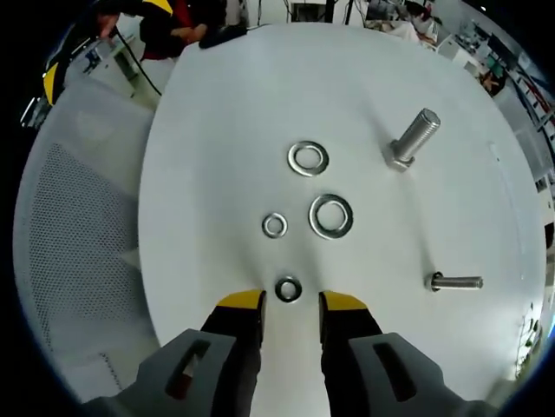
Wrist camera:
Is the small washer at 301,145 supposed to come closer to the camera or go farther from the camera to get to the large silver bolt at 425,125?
closer
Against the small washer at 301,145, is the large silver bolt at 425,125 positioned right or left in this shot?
right
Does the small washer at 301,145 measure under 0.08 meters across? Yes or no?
yes
